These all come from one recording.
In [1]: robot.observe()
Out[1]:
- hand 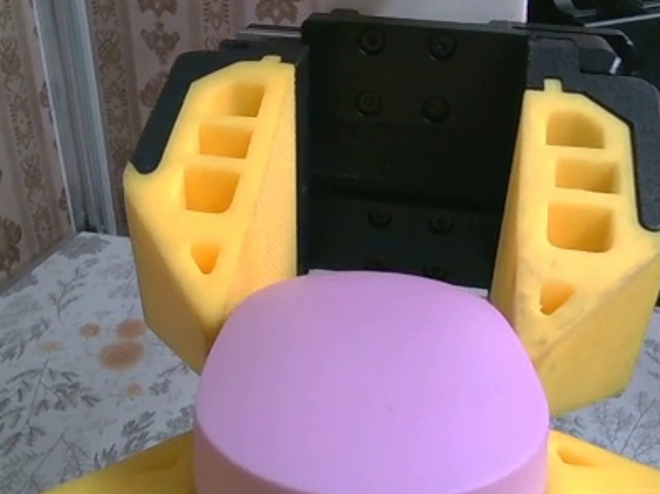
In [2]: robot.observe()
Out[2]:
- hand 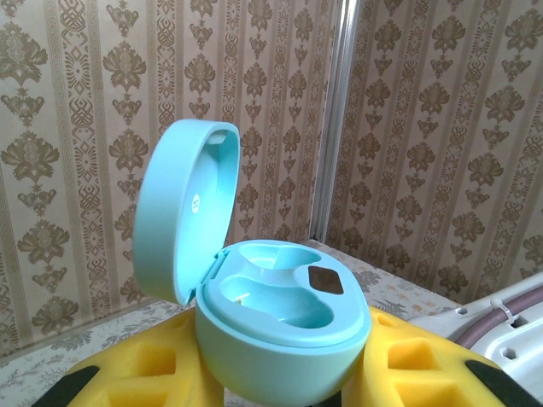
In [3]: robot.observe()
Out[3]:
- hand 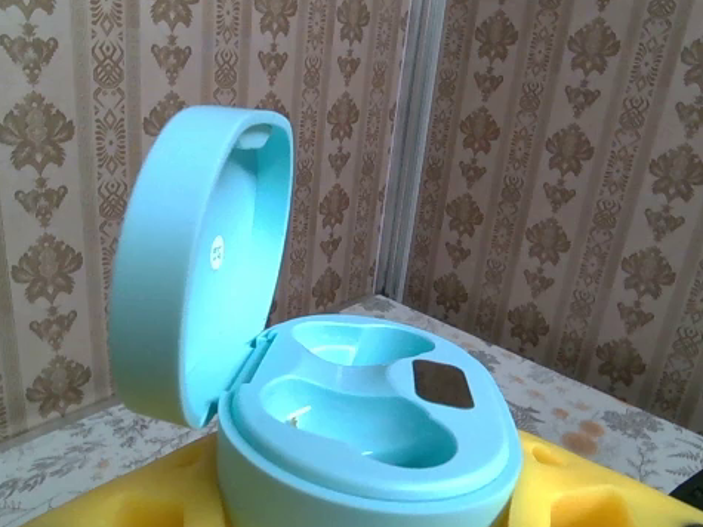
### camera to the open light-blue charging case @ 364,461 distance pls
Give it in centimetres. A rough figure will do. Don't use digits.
Seven centimetres.

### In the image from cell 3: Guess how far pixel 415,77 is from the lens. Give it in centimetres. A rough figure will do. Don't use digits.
Ninety centimetres.

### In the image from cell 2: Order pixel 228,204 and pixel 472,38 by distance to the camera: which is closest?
Pixel 228,204.

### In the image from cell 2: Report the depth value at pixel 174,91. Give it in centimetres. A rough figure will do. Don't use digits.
Sixty-one centimetres.

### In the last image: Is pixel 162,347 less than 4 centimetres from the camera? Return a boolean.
False

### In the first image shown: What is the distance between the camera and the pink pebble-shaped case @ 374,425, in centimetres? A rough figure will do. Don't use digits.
Six centimetres.

